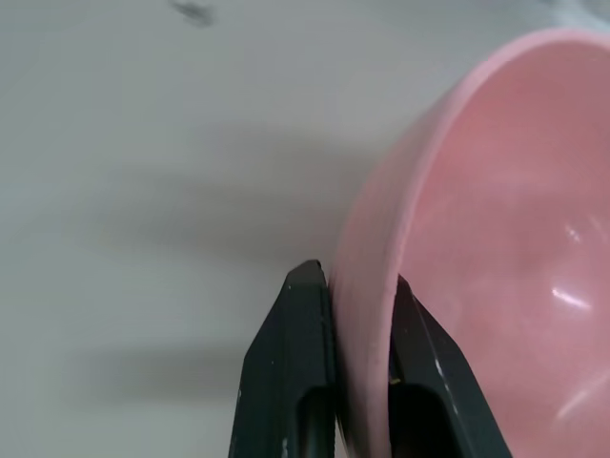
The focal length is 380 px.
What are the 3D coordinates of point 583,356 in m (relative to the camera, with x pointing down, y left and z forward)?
(0.049, -0.110, 0.144)

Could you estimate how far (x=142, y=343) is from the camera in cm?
10.1

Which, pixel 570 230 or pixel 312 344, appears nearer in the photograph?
pixel 312 344

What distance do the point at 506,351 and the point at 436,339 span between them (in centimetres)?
9.2

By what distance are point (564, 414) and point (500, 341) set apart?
4.0cm

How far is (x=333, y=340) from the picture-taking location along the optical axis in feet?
0.215

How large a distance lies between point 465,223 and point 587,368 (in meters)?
0.080

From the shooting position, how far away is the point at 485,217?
0.423 feet

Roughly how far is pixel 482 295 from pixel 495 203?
3.3 cm

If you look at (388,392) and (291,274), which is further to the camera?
(291,274)

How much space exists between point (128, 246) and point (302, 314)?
2.50 inches

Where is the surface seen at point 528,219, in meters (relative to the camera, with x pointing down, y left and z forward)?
(-0.004, -0.084, 0.136)

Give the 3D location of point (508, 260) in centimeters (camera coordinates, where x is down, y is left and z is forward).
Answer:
(1.1, -7.7, 13.8)

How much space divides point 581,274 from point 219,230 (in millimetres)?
139

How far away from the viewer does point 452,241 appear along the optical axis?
0.125 metres

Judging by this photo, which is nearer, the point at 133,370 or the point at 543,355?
the point at 133,370

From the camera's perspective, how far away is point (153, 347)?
10.2 cm

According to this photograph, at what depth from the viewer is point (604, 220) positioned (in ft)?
0.440

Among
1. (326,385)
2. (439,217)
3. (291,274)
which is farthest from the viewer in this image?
(439,217)

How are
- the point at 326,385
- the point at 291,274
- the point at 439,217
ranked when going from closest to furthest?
the point at 326,385, the point at 291,274, the point at 439,217

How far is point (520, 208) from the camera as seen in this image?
13.2 cm

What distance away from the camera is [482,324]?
0.133 metres

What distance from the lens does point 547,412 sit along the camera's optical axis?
5.44 inches
